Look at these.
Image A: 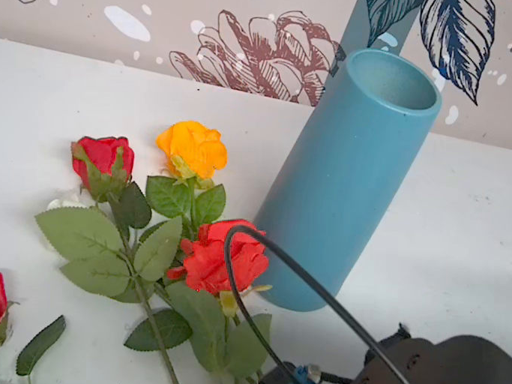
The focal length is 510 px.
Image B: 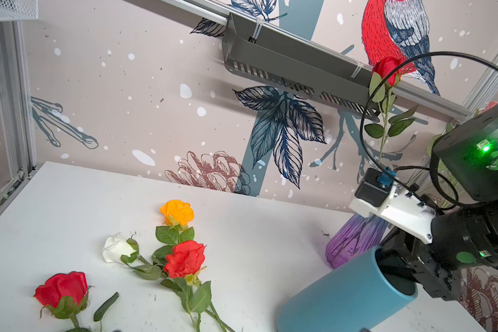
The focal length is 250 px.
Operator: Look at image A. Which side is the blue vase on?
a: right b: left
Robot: a: right
